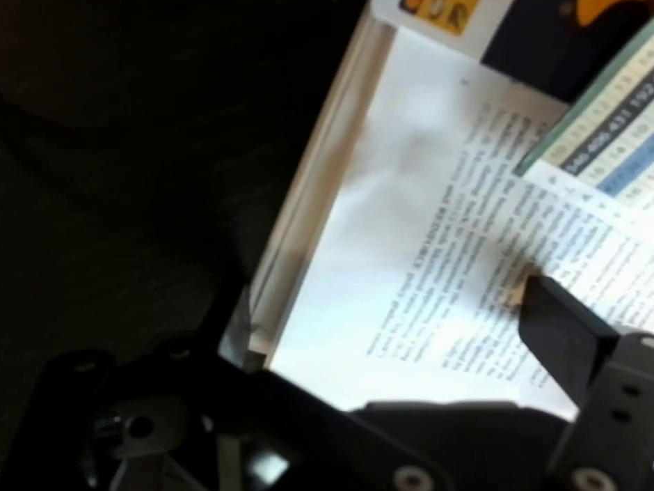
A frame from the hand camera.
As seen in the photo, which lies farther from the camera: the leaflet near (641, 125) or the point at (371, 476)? The leaflet near (641, 125) is further.
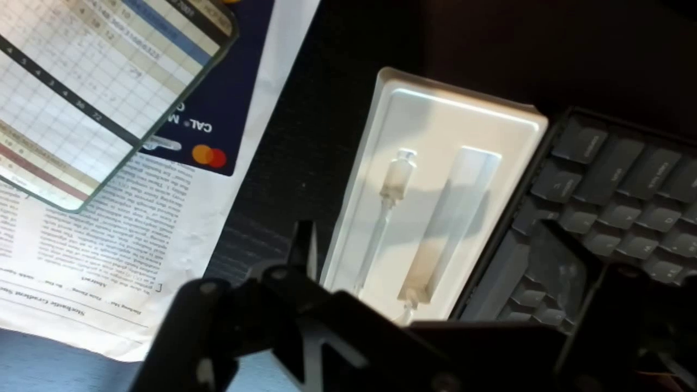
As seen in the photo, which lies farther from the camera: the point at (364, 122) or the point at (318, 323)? The point at (364, 122) is further.
